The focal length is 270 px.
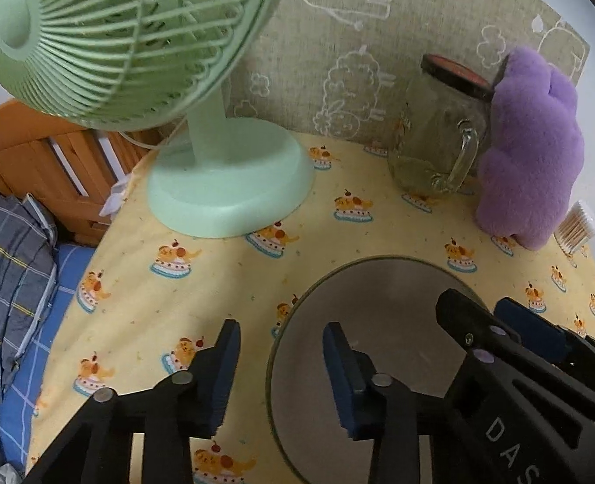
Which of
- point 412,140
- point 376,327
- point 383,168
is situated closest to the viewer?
point 376,327

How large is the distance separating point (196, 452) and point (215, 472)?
18 millimetres

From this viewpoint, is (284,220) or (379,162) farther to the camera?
(379,162)

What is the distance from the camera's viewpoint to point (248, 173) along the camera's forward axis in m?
0.24

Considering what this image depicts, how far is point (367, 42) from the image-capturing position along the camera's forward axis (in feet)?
0.71

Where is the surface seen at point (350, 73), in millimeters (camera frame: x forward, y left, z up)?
(251, -61, 186)

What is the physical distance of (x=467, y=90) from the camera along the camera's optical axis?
0.520 feet

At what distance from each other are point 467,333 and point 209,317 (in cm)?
15.9

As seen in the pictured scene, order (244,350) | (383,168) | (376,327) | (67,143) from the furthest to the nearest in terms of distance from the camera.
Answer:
(67,143) > (383,168) > (244,350) > (376,327)

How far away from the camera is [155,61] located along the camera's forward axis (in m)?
0.08

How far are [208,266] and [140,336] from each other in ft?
0.25

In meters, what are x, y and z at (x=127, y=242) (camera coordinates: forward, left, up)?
(0.206, 0.151, 0.001)

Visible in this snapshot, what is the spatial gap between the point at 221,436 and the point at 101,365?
0.10 metres

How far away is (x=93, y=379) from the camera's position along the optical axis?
0.444 feet

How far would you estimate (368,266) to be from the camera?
0.435ft

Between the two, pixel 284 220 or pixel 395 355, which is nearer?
pixel 395 355

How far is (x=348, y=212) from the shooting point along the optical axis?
0.24 metres

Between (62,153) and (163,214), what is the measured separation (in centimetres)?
40.3

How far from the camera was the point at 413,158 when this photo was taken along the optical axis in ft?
0.77

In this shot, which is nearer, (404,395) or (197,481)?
(404,395)

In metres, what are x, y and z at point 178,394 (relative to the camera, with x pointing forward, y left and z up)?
(0.064, 0.034, -0.044)

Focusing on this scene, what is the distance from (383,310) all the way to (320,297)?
40 mm

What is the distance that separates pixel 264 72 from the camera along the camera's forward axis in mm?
264
